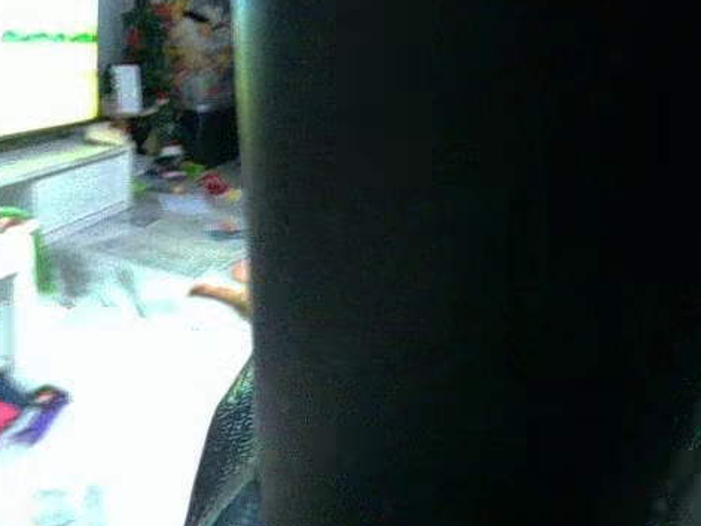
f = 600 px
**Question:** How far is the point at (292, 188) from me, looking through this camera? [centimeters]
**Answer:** about 5.4 cm

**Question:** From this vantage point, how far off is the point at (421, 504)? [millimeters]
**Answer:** about 62 mm

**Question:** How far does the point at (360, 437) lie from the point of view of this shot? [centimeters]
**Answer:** about 6.0 cm

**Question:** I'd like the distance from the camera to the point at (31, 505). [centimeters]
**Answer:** about 105.8 cm

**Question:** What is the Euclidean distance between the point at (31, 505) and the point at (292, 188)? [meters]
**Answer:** about 1.225 m

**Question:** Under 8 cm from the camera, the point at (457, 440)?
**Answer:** yes

